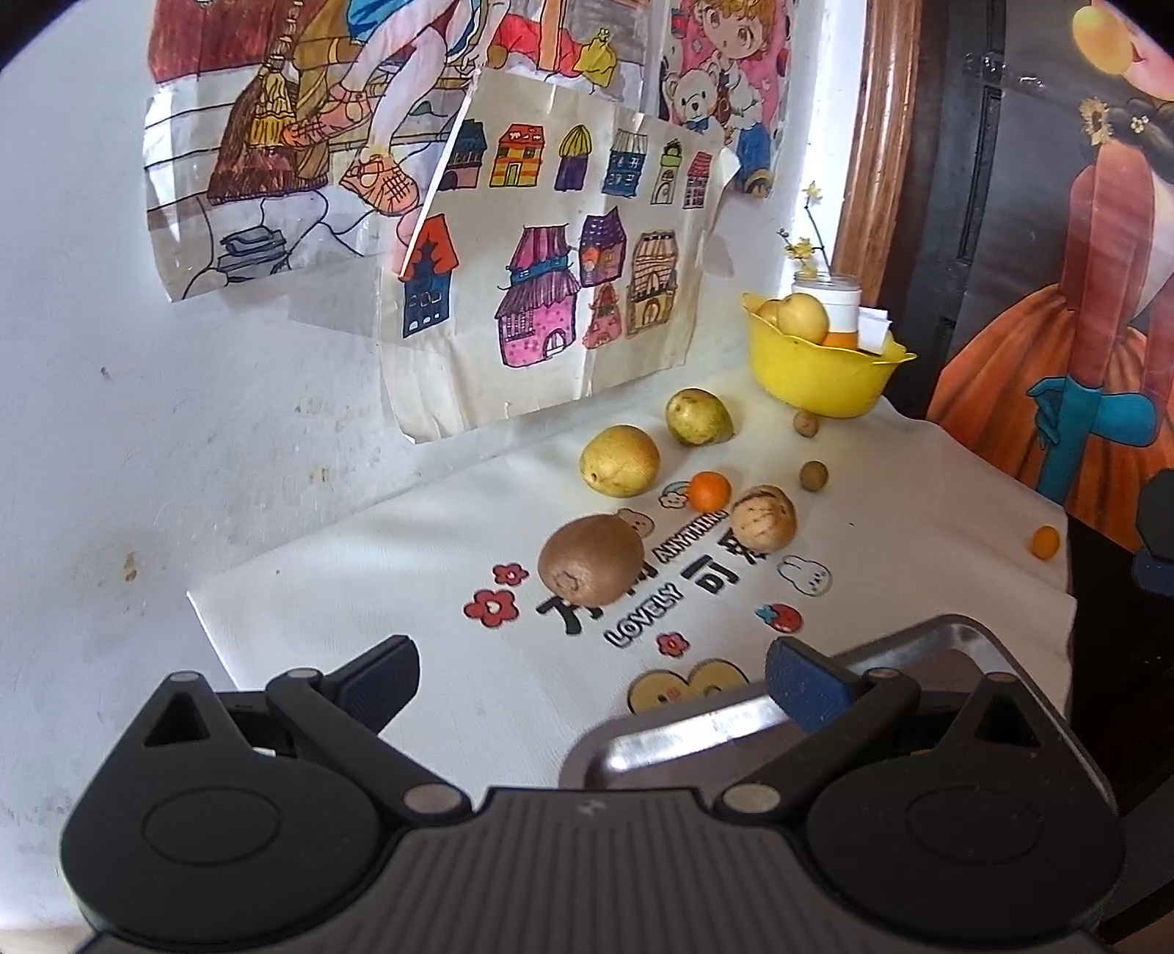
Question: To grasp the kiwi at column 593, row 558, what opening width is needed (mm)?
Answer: 52 mm

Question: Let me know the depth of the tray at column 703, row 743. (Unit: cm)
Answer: 24.5 cm

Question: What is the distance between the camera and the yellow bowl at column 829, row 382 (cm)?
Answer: 54.4 cm

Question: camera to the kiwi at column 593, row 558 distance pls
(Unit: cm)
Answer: 29.8 cm

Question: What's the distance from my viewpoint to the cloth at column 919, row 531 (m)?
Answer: 0.430 m

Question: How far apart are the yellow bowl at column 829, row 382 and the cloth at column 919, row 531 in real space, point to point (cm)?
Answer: 19.9 cm

